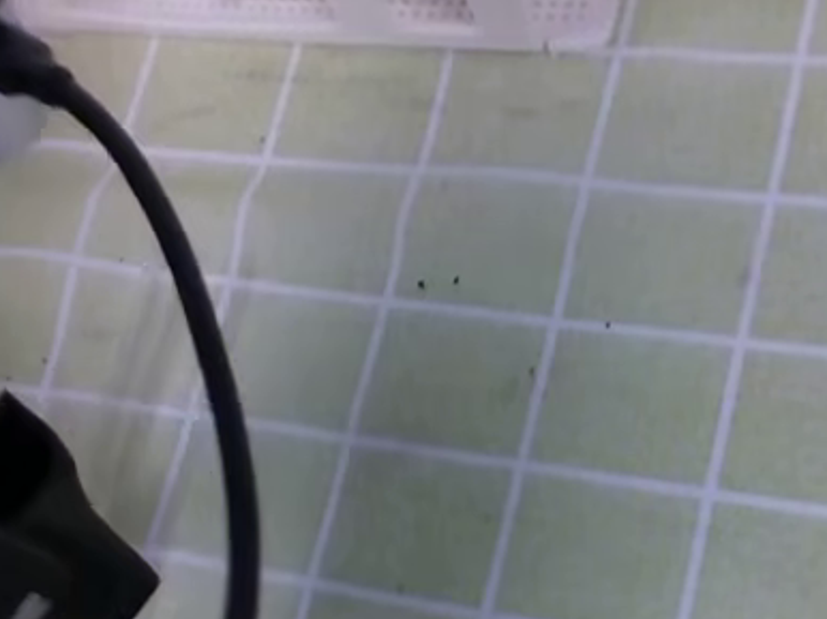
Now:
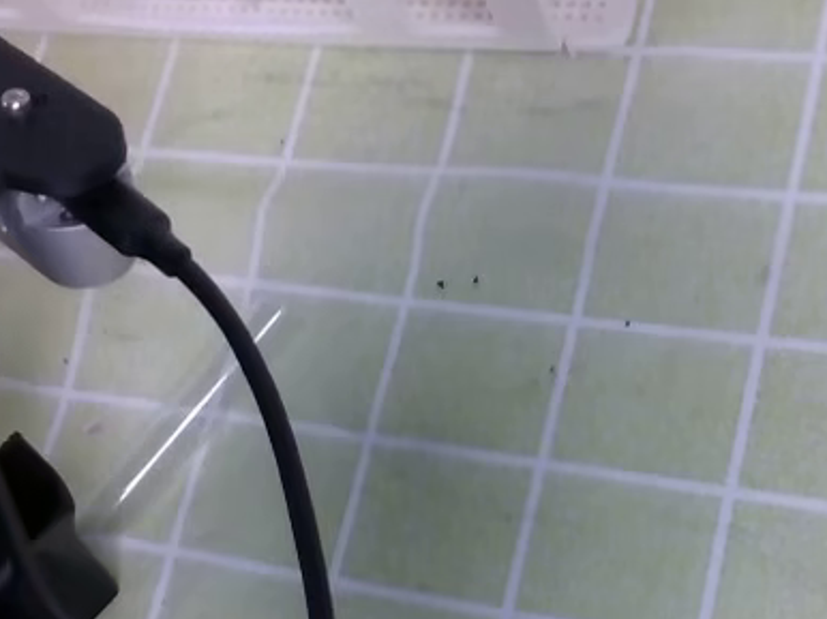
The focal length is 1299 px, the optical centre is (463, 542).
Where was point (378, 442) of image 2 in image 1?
[357, 443]
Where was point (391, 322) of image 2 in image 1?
[370, 322]
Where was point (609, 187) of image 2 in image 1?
[590, 188]
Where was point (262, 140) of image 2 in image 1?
[243, 137]
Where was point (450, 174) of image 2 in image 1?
[432, 173]
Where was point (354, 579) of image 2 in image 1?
[331, 580]
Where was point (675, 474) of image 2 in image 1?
[655, 476]
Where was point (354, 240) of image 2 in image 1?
[334, 240]
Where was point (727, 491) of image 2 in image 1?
[706, 493]
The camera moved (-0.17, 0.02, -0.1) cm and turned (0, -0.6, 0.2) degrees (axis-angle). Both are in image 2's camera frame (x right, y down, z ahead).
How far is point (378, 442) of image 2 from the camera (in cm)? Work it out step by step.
Same point in image 1: (357, 443)
Lens distortion: small
With the camera's turn undone = (357, 443) rotated by (0, 0.6, -0.2) degrees = (370, 443)
Disparity in x = 370 - 378 = -8 px, too small to triangulate
Depth ≈ 33.2 cm
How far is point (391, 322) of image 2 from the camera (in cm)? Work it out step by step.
Same point in image 1: (370, 322)
Lens distortion: small
With the camera's turn undone = (370, 322) rotated by (0, 0.6, -0.2) degrees = (383, 322)
Disparity in x = 383 - 391 = -8 px, too small to triangulate
Depth ≈ 34.0 cm
